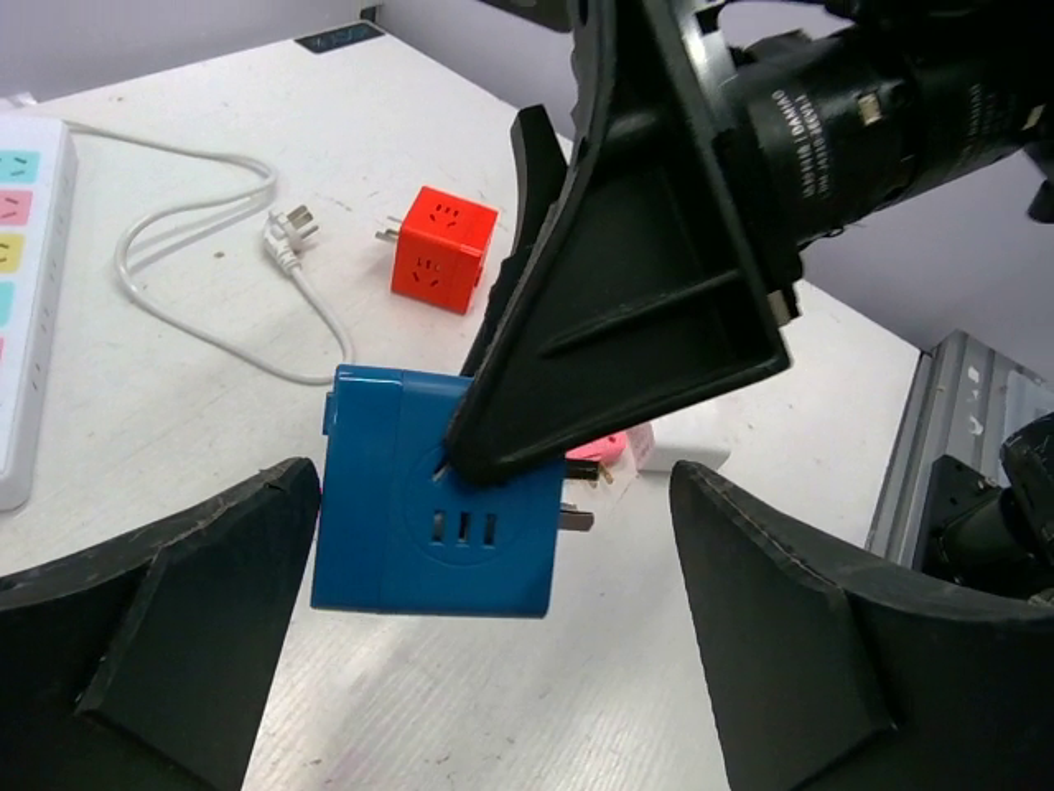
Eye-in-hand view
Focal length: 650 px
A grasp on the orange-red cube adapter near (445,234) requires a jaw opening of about 60 mm.
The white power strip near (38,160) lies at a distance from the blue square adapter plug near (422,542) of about 444 mm.
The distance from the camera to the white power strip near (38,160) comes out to 424 mm.
